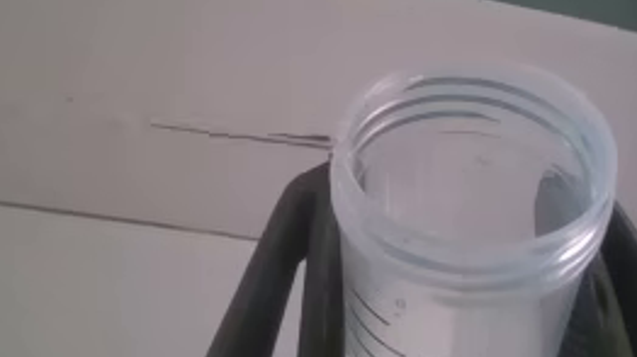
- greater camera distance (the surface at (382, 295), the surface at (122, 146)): the surface at (122, 146)
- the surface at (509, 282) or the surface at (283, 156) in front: the surface at (509, 282)
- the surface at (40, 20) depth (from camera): 108cm
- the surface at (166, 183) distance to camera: 111cm
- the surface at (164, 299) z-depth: 107cm
